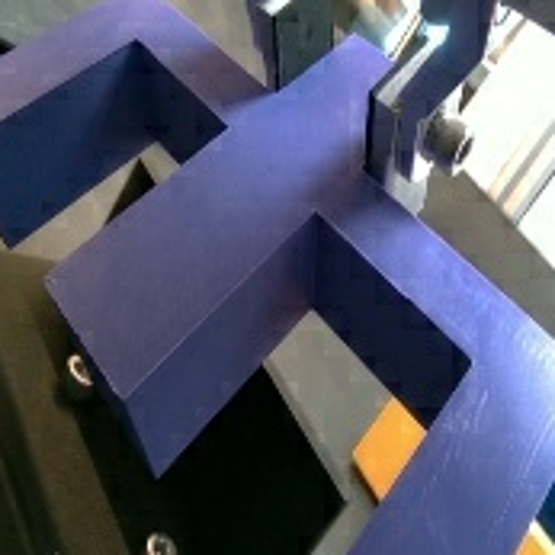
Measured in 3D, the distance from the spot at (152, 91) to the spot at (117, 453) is 8.2 centimetres.
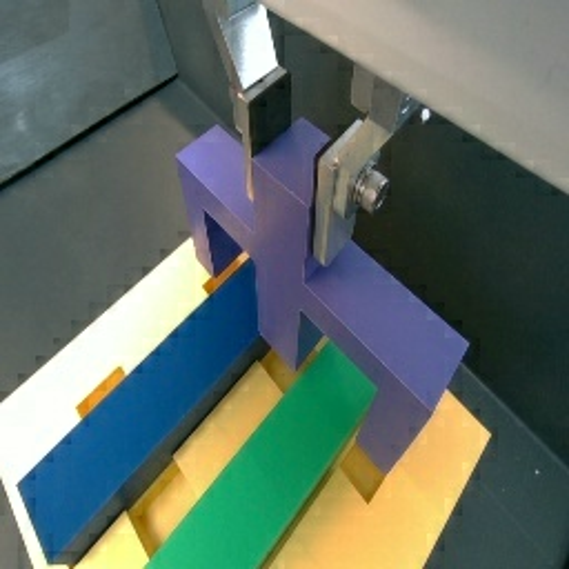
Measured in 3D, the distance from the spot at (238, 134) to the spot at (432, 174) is 23.3 centimetres.
